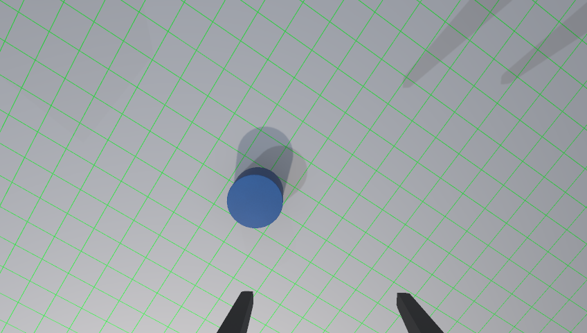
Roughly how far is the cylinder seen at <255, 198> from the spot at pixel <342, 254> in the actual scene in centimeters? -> 10.6 centimeters
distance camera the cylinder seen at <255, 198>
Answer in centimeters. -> 25.6 centimeters
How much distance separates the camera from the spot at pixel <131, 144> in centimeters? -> 27.6 centimeters
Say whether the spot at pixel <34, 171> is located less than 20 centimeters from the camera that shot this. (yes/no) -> no
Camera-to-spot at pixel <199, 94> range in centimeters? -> 26.9 centimeters
